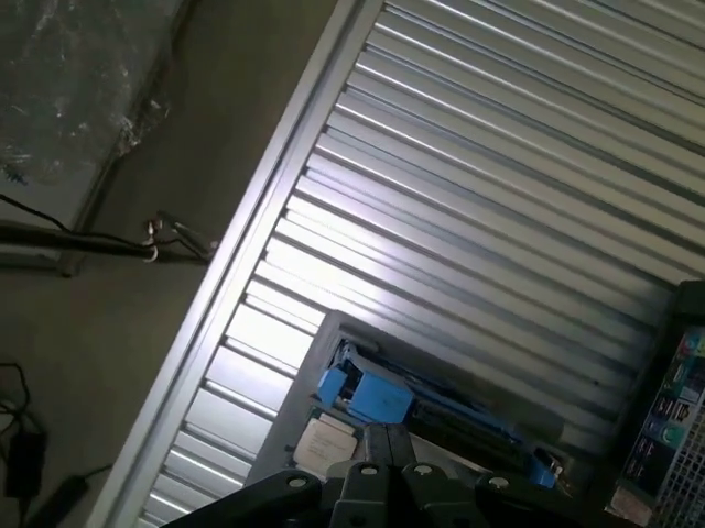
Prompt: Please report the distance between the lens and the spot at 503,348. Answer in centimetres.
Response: That's 35.8cm.

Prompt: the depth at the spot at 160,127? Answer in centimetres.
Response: Around 120.9cm.

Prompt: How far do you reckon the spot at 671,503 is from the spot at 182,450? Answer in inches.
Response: I'd say 14.2in.

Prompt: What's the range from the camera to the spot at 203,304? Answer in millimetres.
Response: 365mm.

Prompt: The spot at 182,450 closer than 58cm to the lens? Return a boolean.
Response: True

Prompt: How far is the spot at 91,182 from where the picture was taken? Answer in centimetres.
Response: 112.3cm from the camera.

